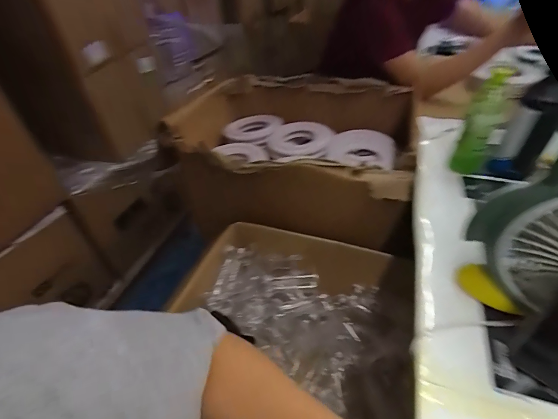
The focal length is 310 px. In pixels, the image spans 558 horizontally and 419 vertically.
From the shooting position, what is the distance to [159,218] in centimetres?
143.7

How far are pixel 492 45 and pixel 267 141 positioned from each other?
659 mm

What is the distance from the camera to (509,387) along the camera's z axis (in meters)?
0.358

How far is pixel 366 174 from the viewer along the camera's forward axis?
662 mm

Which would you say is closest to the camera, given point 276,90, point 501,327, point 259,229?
point 501,327

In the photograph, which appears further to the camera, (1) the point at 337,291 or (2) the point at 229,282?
(1) the point at 337,291

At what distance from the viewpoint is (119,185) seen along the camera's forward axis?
1.224 m

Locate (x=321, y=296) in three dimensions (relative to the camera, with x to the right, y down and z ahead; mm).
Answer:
(103, 210, 748)

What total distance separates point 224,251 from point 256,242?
0.271 feet

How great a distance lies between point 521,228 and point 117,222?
1.322m

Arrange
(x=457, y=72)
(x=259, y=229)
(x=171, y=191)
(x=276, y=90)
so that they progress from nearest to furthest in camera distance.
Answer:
(x=259, y=229), (x=457, y=72), (x=276, y=90), (x=171, y=191)

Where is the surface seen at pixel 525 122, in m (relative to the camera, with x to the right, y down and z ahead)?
(0.462, -0.163, 0.579)

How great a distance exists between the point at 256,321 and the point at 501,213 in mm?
510

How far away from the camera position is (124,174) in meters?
1.204

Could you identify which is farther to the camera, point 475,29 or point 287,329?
point 475,29

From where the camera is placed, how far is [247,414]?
0.286 metres

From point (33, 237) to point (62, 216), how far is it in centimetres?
10.0

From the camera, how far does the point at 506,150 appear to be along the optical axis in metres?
0.629

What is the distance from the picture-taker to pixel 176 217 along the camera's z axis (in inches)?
57.61

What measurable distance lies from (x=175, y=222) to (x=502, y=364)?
134.4 cm

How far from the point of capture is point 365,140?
0.932 metres

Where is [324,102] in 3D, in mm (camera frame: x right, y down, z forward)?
(146, -344, 1003)

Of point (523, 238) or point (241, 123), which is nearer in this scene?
point (523, 238)
